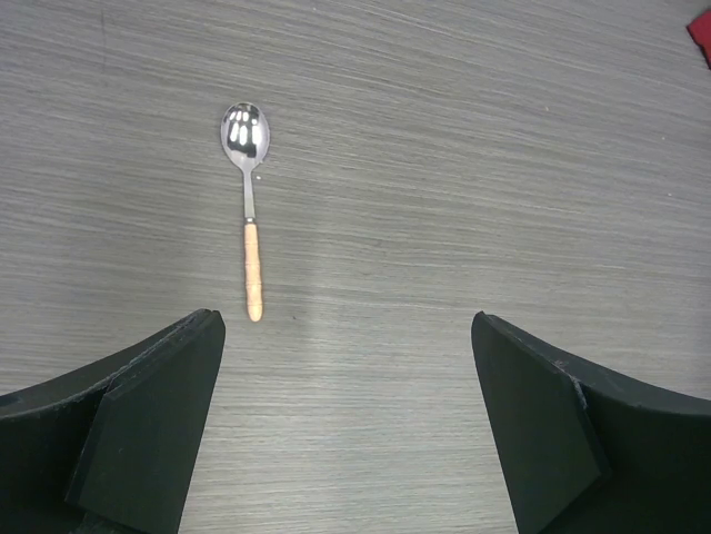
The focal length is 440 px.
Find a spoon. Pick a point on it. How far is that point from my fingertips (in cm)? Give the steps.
Where the fingertips would meet: at (346, 323), depth ≈ 14.9 cm
Spoon: at (249, 211), depth ≈ 34.5 cm
Ahead = object depth - fingertip depth = 34.5 - 14.9 = 19.6 cm
Right of the fingertips ≈ -8.1 cm
Down from the fingertips ≈ -6.4 cm
Straight-line distance = sqrt(ahead^2 + right^2 + down^2) = sqrt(19.6^2 + (-8.1)^2 + (-6.4)^2) = 22.2 cm
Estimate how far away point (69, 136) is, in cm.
31.7
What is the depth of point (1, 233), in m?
0.299
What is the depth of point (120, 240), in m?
0.320
